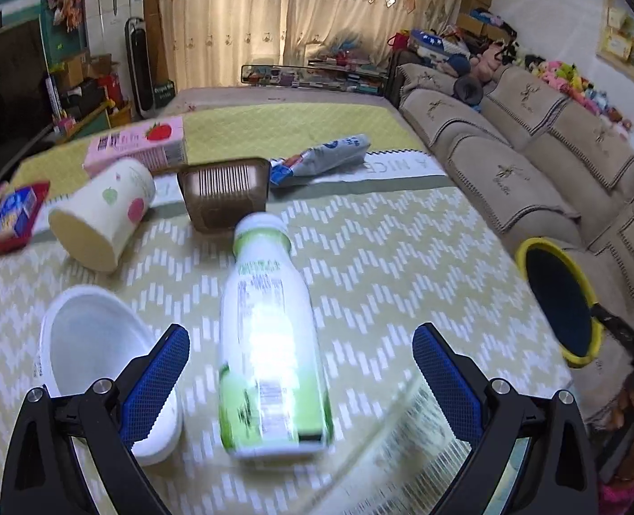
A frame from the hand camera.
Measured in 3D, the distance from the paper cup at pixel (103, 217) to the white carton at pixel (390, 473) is 9.3 inches.
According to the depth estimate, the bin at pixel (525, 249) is 13.5 inches from the camera.
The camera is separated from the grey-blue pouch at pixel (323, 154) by 10.6 inches.
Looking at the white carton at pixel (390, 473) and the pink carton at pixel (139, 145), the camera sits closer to the white carton.
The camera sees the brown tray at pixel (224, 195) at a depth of 6.9 inches.
